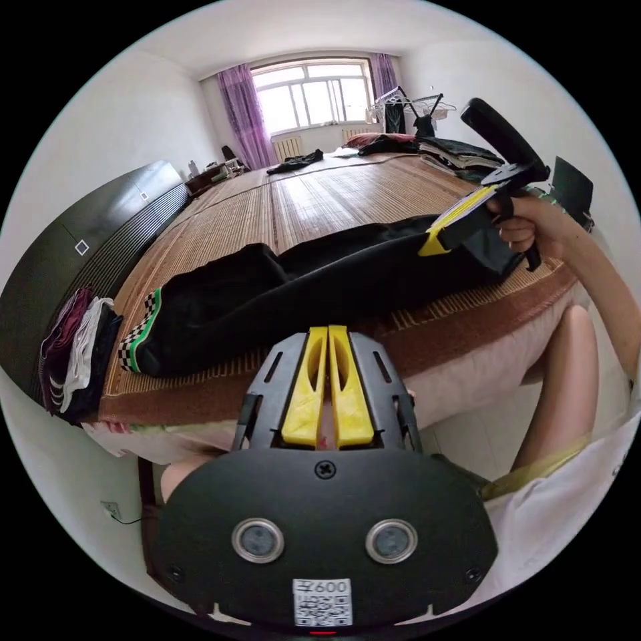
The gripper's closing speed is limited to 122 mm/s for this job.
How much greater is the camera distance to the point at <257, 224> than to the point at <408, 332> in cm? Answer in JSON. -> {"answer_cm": 36.5}
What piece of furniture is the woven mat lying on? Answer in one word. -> Bed
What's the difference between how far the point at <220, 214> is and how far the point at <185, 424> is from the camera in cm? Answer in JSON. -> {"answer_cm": 60.7}
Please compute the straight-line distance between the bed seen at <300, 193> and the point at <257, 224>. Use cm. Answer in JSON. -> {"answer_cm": 31.7}
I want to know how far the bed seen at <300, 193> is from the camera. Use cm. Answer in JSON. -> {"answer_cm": 80.2}
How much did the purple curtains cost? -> Can't tell from the photo.
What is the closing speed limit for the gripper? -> The gripper's closing speed limit is 122 mm/s.
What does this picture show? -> A fisheye view of a bedroom where a person with a hand-held gripper is handling a black garment on a bed covered with a woven mat.
